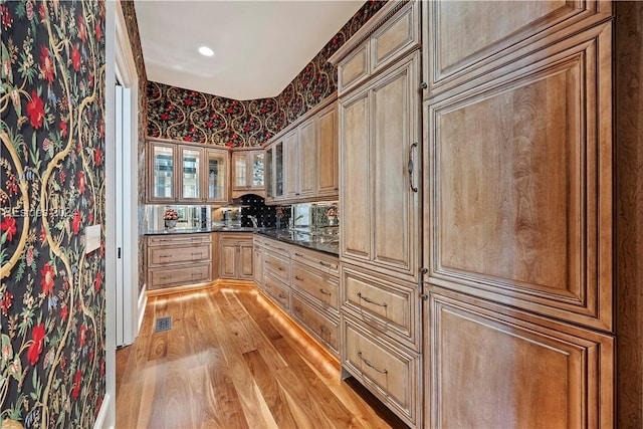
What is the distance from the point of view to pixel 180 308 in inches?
134

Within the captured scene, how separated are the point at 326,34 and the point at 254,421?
349cm

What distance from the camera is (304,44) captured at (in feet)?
10.5

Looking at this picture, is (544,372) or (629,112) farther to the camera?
(544,372)

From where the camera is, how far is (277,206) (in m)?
4.90

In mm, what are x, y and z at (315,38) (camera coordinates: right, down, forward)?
(-62, -1959, 3088)

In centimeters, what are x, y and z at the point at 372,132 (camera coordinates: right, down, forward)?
(31, -50, 167)

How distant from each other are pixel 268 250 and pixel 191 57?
259 cm

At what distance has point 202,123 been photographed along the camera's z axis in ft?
15.1

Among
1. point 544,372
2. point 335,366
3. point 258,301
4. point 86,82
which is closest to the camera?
point 544,372

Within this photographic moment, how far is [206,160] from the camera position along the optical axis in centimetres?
443

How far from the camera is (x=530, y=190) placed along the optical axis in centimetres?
96

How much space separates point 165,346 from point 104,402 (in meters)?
1.06

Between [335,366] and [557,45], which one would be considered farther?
[335,366]

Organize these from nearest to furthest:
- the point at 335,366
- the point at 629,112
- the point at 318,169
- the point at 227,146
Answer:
the point at 629,112 → the point at 335,366 → the point at 318,169 → the point at 227,146

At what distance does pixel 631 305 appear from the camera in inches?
30.6

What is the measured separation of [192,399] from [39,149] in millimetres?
1693

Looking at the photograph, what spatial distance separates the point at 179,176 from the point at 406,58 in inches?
151

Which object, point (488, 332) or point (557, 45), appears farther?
point (488, 332)

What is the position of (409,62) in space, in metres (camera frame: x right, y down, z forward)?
(0.45, -0.77, 1.42)

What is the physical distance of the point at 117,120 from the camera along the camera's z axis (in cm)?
257

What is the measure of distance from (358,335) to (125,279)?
224 centimetres

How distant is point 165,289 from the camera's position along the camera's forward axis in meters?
3.88
